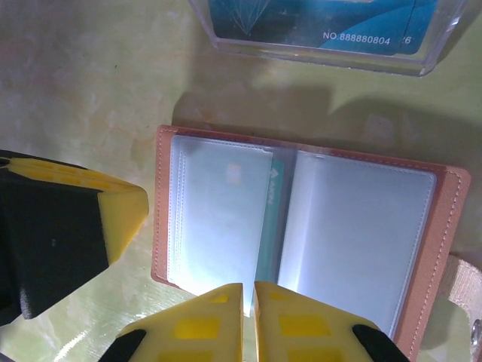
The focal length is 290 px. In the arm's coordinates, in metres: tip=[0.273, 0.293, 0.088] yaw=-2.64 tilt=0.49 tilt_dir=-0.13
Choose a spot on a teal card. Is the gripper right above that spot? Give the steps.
Teal card: at (273, 211)
Where the gripper would land: (295, 235)
Gap right in the image ≈ -0.012 m
Gap up in the image ≈ 0.012 m
Image right, in the arm's axes = (cos(yaw), sin(yaw)) = (cos(-2.64), sin(-2.64)) = (-0.877, -0.481)
Image up, in the arm's axes = (-sin(yaw), cos(yaw)) = (0.481, -0.877)
Move = gap right × image right + gap up × image up = -0.012 × (-0.877, -0.481) + 0.012 × (0.481, -0.877) = (0.016, -0.005) m
Target = tip + move = (0.273, 0.293) + (0.016, -0.005) = (0.289, 0.288) m
Length of the move = √(0.016² + (-0.005)²) = 0.017 m
Lined up (within 0.02 m)? 0.017 < 0.02, so yes
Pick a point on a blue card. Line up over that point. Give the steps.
Blue card: at (316, 23)
Where the gripper would land: (295, 235)
Gap right in the image ≈ 0.011 m
Gap up in the image ≈ 0.097 m
Image right, in the arm's axes = (cos(yaw), sin(yaw)) = (cos(-2.64), sin(-2.64)) = (-0.877, -0.481)
Image up, in the arm's axes = (-sin(yaw), cos(yaw)) = (0.481, -0.877)
Move = gap right × image right + gap up × image up = 0.011 × (-0.877, -0.481) + 0.097 × (0.481, -0.877) = (0.037, -0.090) m
Target = tip + move = (0.273, 0.293) + (0.037, -0.090) = (0.310, 0.203) m
Length of the move = √(0.037² + (-0.090)²) = 0.097 m
Lined up before moving (within 0.02 m)? 0.097 ≥ 0.02, so no
